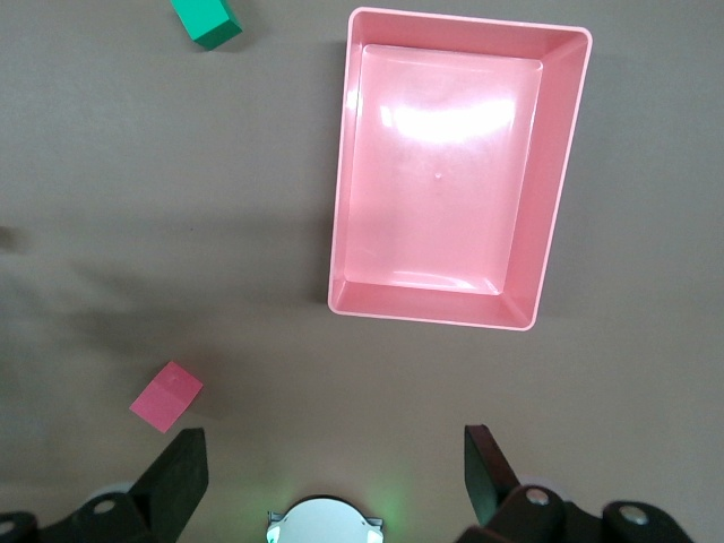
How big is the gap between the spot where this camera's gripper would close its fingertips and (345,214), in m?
0.403

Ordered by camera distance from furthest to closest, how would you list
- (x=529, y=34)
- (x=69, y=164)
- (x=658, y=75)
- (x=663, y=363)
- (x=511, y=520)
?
(x=663, y=363), (x=69, y=164), (x=658, y=75), (x=529, y=34), (x=511, y=520)

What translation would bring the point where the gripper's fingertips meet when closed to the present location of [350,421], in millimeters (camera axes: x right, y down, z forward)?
(-11, 164, 496)

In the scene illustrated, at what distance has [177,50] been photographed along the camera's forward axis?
1.730 ft

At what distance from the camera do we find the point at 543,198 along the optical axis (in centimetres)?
49.7

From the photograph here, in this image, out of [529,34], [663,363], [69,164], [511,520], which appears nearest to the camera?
[511,520]

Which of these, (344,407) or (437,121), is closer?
(437,121)

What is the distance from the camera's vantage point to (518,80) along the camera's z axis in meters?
0.524

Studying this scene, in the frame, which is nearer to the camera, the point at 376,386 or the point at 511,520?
the point at 511,520

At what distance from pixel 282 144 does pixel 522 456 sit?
1.887ft

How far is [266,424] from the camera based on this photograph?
0.666 meters

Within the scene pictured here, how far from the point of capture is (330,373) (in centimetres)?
63.9

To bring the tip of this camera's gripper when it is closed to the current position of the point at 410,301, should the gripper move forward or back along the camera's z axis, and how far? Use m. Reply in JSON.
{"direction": "forward", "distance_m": 0.390}

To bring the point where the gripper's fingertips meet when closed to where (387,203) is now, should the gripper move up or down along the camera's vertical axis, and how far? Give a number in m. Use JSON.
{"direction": "up", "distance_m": 0.151}

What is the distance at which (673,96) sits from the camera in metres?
0.525

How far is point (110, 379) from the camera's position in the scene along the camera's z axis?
2.143ft

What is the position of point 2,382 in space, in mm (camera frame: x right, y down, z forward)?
(-550, 167, 660)

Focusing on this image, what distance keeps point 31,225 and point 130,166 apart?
0.169 metres

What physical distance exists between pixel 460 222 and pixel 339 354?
0.251m

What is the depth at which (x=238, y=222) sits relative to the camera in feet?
1.913

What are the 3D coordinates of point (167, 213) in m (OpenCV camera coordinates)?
(-0.263, -0.080, 0.583)

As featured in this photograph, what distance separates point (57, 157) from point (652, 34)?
75.2 cm

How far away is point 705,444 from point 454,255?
0.487 metres

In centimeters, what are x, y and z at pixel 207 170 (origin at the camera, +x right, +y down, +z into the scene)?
(-20.4, -13.4, 56.6)

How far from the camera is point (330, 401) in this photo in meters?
0.651

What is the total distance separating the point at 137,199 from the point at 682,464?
883 millimetres

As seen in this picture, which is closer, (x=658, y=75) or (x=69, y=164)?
(x=658, y=75)
